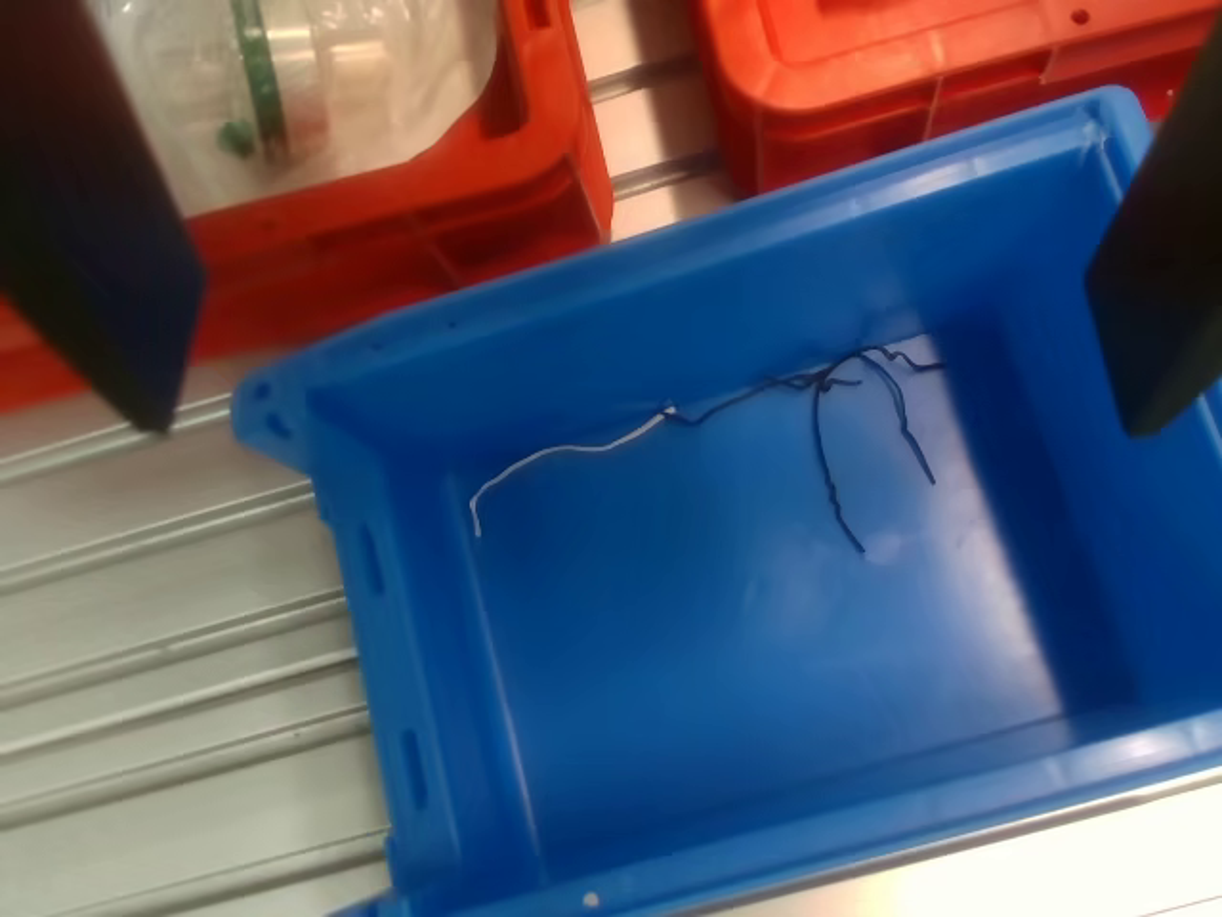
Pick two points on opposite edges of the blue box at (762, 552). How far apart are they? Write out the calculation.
Actual size ≈ 14.8 cm
Opposite edges: (673, 228), (848, 863)
Apparent size = √((848 − 673)² + (863 − 228)²) = 659 px
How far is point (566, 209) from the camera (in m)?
0.369
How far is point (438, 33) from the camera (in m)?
0.420
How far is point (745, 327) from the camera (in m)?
0.336
